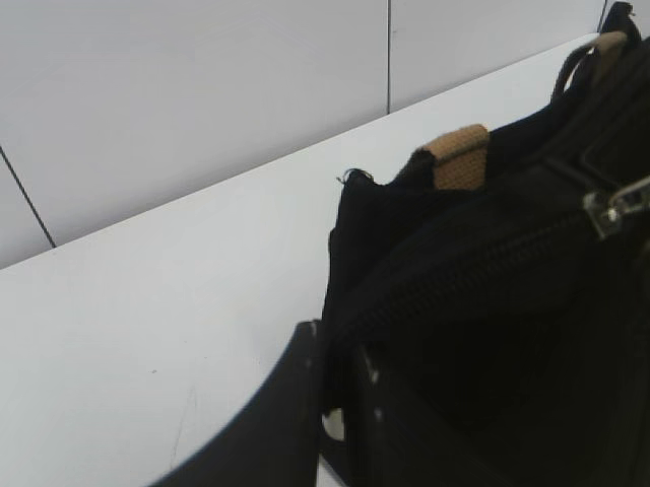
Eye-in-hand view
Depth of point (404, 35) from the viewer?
25.2in.
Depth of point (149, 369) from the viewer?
15.9in.
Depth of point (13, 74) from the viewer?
17.4in.
